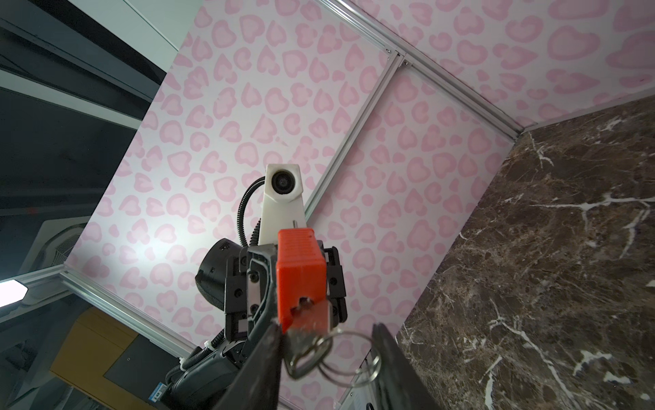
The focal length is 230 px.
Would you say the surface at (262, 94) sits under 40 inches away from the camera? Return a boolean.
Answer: True
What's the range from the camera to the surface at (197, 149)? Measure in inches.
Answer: The distance from the camera to the surface at (197, 149) is 26.8 inches.
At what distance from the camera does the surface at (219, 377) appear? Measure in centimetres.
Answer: From the viewpoint of this photo, the surface at (219, 377) is 32.3 centimetres away.
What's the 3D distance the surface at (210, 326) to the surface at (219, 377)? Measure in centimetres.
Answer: A string stretched from the surface at (210, 326) to the surface at (219, 377) would measure 44.6 centimetres.
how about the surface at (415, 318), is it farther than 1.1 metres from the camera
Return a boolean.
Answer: False
